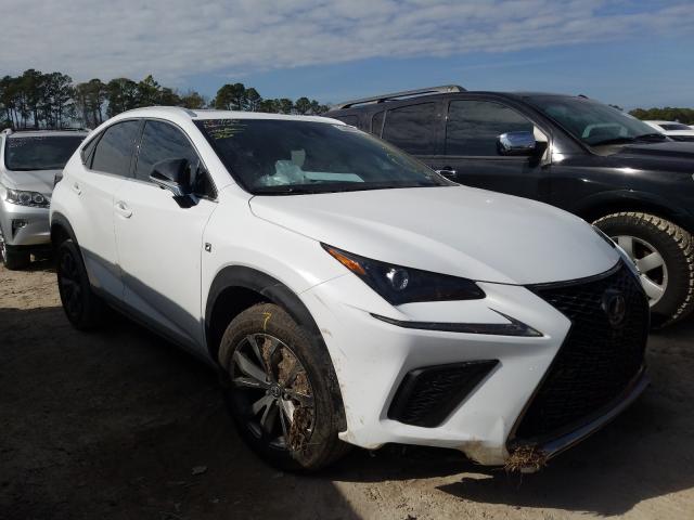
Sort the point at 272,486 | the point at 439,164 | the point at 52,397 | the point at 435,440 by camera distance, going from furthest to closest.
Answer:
1. the point at 439,164
2. the point at 52,397
3. the point at 272,486
4. the point at 435,440

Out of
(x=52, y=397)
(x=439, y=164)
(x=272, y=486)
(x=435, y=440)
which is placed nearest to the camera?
(x=435, y=440)

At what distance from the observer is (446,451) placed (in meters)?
2.22

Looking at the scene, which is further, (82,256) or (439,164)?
(439,164)

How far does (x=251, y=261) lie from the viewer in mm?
2576

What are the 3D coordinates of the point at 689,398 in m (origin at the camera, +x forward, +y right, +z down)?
(3.29, 1.90, 0.77)

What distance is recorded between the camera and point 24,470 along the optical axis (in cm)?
280

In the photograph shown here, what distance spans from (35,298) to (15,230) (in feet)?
4.53

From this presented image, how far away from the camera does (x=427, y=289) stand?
218 cm

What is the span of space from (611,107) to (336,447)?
4.38 meters

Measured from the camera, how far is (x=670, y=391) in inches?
133

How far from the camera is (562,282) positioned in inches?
89.2

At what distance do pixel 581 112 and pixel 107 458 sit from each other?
171 inches

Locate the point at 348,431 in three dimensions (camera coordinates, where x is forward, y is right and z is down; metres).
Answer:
(2.27, 0.01, 0.66)

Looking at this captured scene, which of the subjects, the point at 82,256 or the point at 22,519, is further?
the point at 82,256

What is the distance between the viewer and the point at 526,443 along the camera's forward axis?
2.19 m

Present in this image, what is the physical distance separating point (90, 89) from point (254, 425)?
39.7 m

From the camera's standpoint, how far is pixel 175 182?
301 cm

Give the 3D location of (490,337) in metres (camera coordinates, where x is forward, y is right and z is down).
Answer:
(2.09, 0.51, 0.27)

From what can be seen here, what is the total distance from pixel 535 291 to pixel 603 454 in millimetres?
1102

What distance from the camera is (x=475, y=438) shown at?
2148 mm

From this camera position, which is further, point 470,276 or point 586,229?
point 586,229

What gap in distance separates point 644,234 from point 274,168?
2.59m
